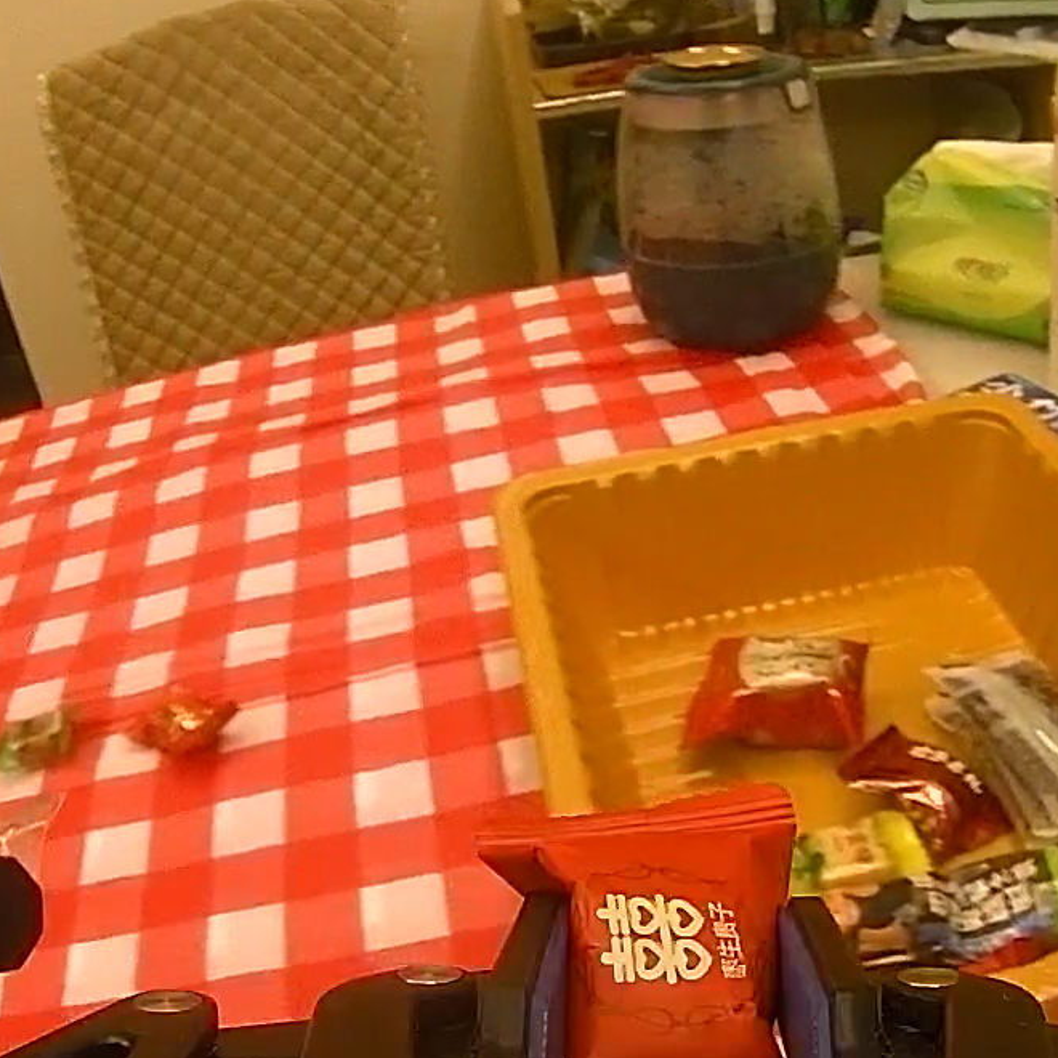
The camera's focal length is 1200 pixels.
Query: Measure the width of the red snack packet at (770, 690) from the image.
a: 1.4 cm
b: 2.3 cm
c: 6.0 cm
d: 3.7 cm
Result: d
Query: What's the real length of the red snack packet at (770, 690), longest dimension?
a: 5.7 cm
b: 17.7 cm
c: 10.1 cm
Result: a
